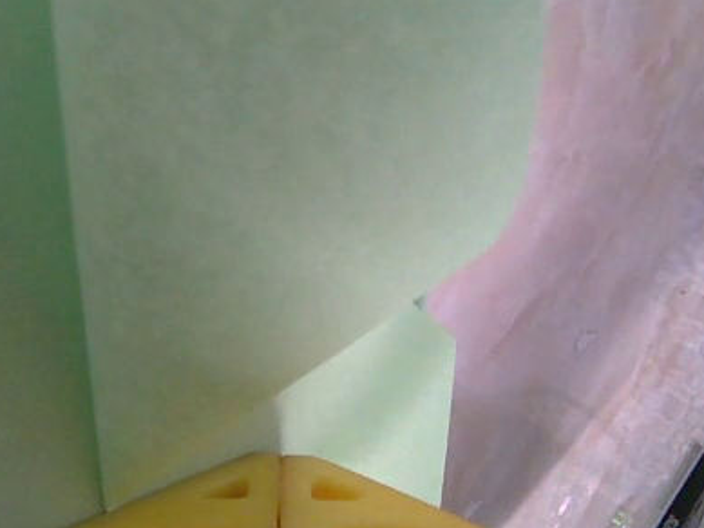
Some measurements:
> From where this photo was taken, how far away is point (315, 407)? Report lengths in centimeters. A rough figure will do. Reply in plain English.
Point (315, 407) lies at roughly 10 centimeters from the camera.
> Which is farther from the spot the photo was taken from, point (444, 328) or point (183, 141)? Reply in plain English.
Between point (183, 141) and point (444, 328), the one that lies farther from the camera is point (444, 328).
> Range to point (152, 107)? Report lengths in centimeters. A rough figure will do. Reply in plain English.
Point (152, 107) has a depth from the camera of 6 centimeters.
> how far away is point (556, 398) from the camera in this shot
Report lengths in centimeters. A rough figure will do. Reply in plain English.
In this image, the depth of point (556, 398) is roughly 19 centimeters.
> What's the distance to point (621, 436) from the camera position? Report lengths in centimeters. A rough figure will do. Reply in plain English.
The distance from the camera to point (621, 436) is 26 centimeters.
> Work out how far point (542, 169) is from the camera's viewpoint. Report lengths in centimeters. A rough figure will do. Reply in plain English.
The range from the camera to point (542, 169) is 13 centimeters.
